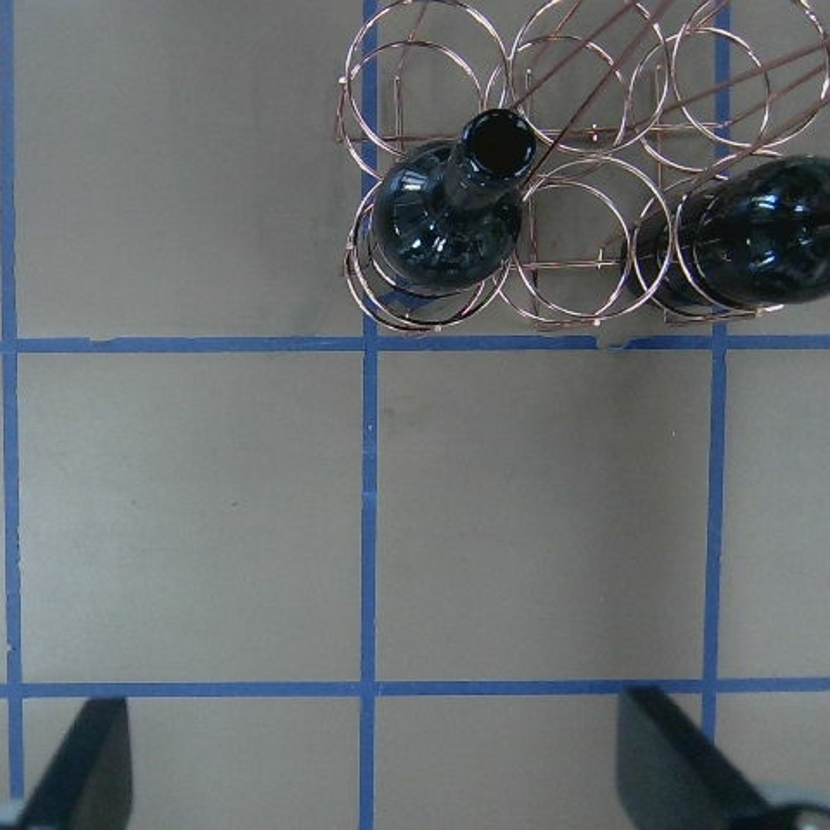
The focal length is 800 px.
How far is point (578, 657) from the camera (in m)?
0.555
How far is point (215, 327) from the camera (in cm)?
54.2
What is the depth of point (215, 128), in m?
0.535
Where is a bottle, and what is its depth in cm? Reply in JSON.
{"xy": [448, 206], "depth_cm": 34.8}
